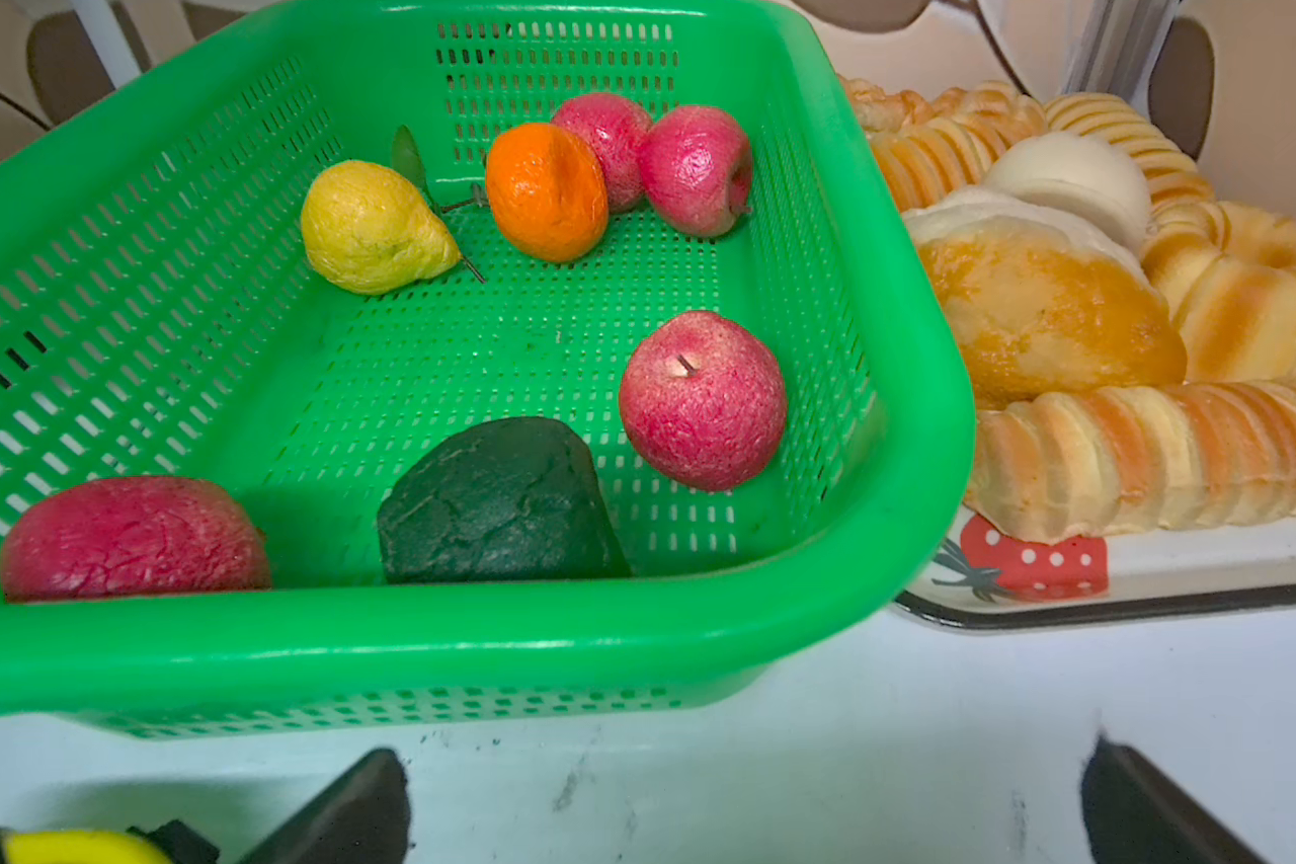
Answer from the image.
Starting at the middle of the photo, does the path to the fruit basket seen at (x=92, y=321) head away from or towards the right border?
Away from
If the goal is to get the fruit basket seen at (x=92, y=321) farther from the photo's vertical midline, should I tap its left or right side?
Right
